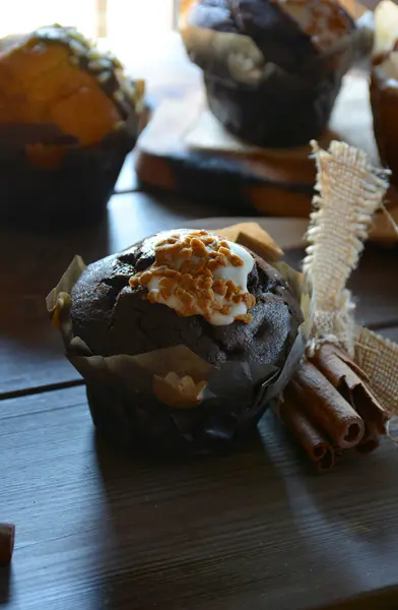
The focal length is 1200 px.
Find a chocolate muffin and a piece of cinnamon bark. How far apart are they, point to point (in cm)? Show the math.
Chocolate muffin: at (194, 319), depth ≈ 37.9 cm
Piece of cinnamon bark: at (327, 407), depth ≈ 40.5 cm
Offset in the image plane ≈ 5.4 cm
Depth offset = 40.5 - 37.9 = 2.6 cm
Total distance = √(offset in the image plane² + depth offset²) = √(5.4² + 2.6²) = 6.0 cm
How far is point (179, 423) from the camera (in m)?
0.388
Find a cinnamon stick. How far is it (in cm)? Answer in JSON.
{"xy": [350, 384], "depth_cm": 41.1}
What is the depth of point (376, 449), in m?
0.411
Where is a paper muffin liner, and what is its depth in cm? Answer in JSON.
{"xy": [169, 388], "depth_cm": 37.5}
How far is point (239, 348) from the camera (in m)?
0.381
